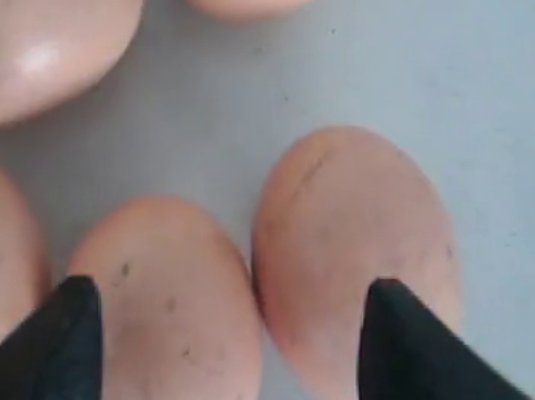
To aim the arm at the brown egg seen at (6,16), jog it 1.7 inches left and 1.7 inches up.
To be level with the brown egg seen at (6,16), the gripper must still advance 1.5 inches.
